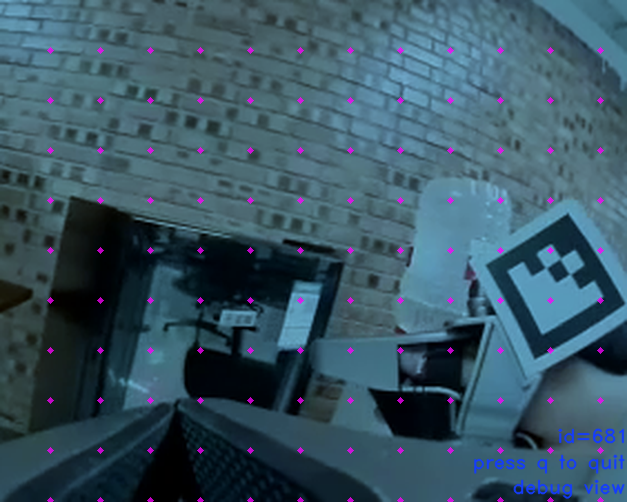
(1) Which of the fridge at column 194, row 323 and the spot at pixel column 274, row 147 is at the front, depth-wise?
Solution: fridge at column 194, row 323
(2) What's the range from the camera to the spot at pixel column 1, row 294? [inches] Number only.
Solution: 24.1
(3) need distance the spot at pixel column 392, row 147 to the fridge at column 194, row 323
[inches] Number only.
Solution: 40.8
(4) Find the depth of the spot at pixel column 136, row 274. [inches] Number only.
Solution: 12.8
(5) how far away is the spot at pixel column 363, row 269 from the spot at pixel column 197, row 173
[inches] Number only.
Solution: 25.8
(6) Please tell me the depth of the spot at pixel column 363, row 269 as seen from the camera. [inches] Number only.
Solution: 48.5
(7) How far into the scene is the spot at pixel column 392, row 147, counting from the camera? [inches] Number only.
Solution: 48.3
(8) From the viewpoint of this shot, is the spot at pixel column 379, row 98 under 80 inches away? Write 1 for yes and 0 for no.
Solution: 1
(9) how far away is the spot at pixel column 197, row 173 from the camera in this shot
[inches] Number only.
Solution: 38.9
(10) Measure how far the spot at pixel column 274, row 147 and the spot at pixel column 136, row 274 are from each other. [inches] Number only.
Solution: 32.7
